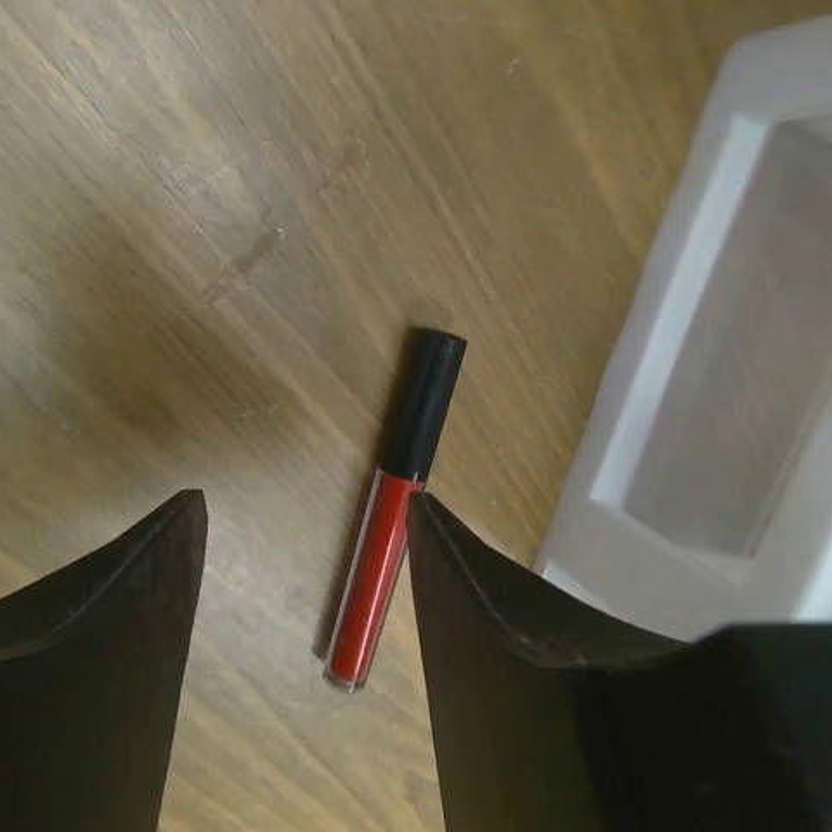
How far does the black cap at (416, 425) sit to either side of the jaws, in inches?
1.1 to the right
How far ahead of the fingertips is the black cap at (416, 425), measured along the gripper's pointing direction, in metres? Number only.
0.029
